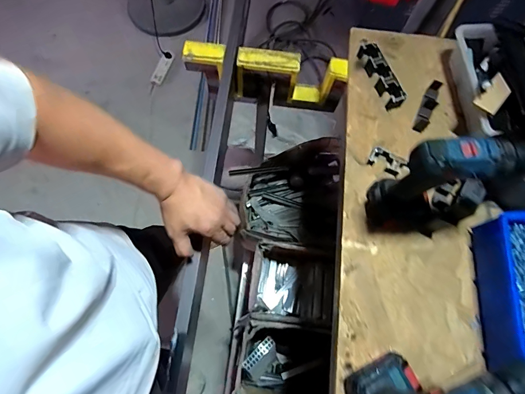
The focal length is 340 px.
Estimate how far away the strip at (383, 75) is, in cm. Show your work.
Edges: (363, 42), (399, 107)
Actual span ≈ 14.3 cm
Span in pixels = √((399 - 363)² + (107 - 42)²) = 74 px
Depth = focal length · actual span / span in pixels = 340 · 14.3 / 74 = 65.7 cm
